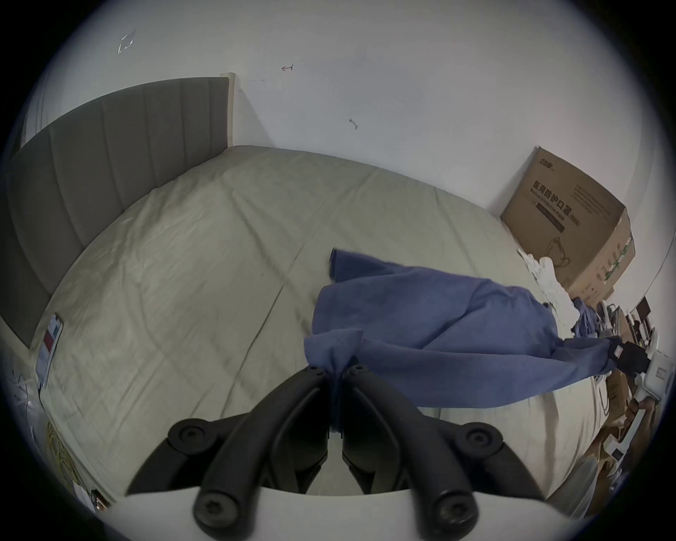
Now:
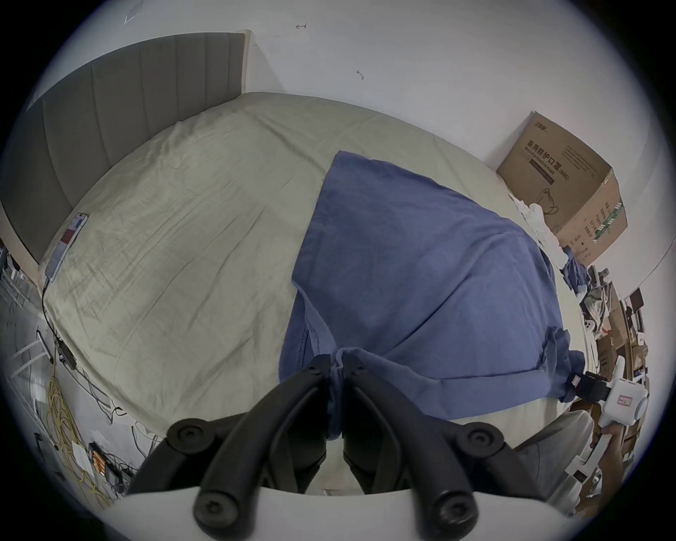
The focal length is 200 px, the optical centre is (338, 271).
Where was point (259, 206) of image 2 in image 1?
[226, 379]
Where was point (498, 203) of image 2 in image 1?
[510, 275]
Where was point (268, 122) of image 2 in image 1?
[245, 202]
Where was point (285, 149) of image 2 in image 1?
[259, 262]
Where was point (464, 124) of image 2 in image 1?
[466, 171]
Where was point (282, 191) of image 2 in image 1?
[253, 352]
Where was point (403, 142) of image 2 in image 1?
[404, 215]
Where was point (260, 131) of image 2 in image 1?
[233, 223]
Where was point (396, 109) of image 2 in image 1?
[393, 161]
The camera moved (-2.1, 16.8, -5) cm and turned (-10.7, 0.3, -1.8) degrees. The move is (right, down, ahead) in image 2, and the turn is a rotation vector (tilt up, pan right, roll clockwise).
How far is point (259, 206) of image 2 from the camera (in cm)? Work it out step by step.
Same point in image 1: (226, 379)
Lens distortion: too large to triangulate
Depth by eye ~ 24.6 cm
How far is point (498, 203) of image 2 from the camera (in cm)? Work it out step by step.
Same point in image 1: (510, 275)
Lens distortion: too large to triangulate
Depth by eye ~ 49.7 cm
